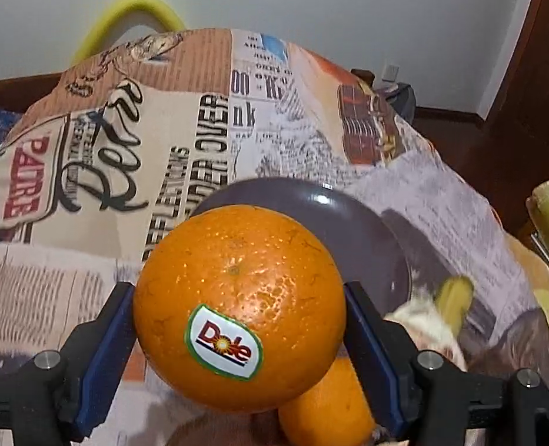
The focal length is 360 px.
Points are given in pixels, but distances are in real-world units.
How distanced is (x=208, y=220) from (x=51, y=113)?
1.744ft

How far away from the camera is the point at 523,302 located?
1.087 feet

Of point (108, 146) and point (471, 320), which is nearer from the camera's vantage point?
point (471, 320)

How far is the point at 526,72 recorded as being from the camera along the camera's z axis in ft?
5.397

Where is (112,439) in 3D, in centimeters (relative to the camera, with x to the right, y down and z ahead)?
(-8.9, 12.7, 16.6)

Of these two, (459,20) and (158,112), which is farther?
(459,20)

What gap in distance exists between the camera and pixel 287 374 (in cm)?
8.7

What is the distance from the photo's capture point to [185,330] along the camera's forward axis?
0.277 ft

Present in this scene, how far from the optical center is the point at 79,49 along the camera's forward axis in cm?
116.7

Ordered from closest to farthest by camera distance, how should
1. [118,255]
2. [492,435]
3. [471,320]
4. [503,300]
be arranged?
[492,435], [118,255], [471,320], [503,300]

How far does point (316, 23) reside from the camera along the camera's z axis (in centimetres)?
141.8

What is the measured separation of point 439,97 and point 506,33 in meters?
0.664

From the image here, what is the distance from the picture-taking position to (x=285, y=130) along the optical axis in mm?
496

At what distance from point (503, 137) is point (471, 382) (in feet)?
7.883

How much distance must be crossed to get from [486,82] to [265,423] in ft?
8.141

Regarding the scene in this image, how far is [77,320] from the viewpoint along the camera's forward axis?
0.219 metres

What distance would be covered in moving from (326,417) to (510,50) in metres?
2.409

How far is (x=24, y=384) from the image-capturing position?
0.196 feet

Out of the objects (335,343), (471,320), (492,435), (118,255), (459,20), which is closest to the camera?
(492,435)

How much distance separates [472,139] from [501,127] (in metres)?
0.237

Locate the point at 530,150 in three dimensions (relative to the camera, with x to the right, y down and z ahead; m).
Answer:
(1.543, -0.392, 1.736)

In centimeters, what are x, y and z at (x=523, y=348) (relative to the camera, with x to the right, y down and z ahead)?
(25.6, 13.1, 28.8)

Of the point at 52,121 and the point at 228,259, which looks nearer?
the point at 228,259
